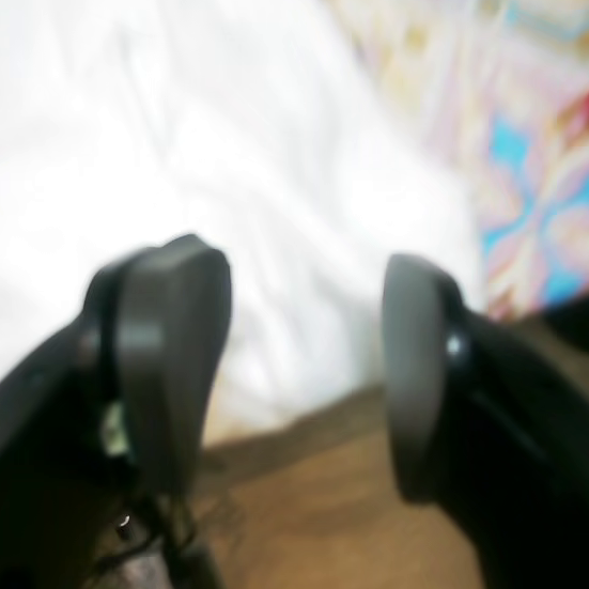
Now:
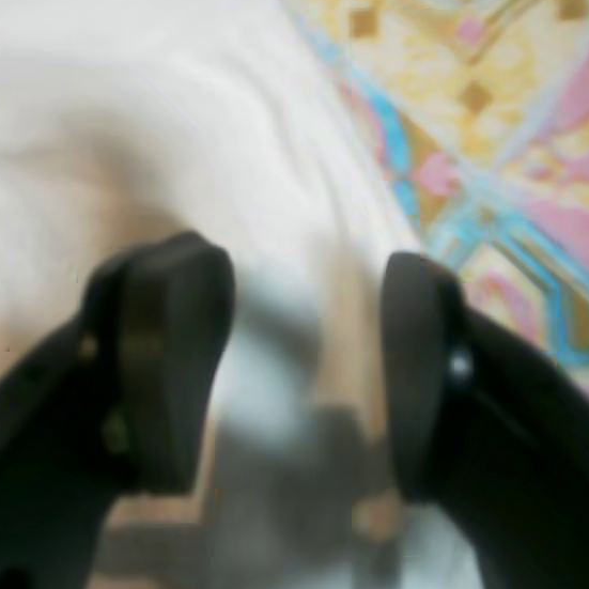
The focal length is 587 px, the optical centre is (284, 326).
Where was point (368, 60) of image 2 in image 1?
out of view
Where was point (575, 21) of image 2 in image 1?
out of view
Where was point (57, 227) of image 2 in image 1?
out of view
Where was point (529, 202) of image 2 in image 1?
out of view
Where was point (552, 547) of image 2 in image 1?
on the gripper
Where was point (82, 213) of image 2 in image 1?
out of view
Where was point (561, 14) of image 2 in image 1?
out of view
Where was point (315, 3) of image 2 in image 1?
out of view
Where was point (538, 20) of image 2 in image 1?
out of view
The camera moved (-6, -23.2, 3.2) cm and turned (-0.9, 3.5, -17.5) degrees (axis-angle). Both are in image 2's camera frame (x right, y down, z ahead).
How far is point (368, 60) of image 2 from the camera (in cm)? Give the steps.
Same point in image 1: out of view, so can't triangulate
Estimated depth ~ 15.2 cm
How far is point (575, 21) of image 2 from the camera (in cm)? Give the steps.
Same point in image 1: out of view, so can't triangulate
Estimated depth ~ 15.0 cm
